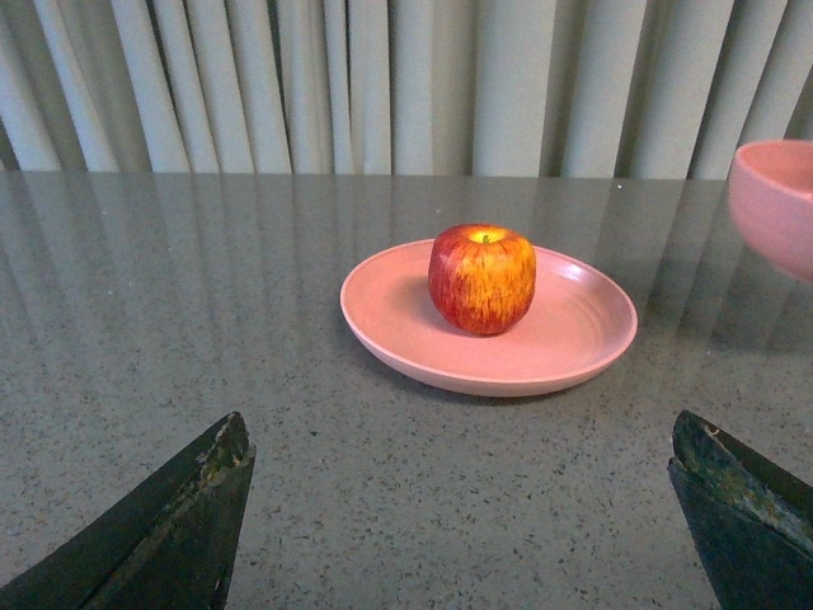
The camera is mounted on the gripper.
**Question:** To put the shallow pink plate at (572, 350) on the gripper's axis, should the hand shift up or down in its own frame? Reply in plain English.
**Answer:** Go down.

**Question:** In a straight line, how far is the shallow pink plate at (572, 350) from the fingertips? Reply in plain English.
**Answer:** It measures 246 millimetres.

